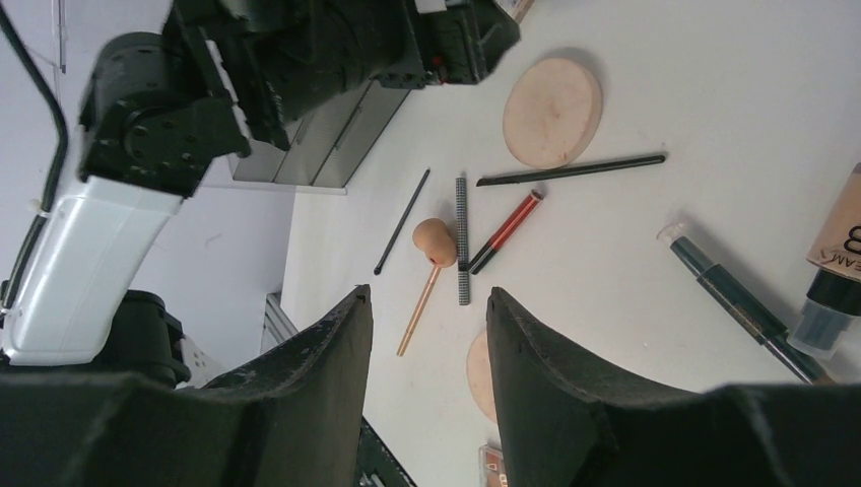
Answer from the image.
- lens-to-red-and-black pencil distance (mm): 405
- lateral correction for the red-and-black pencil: right
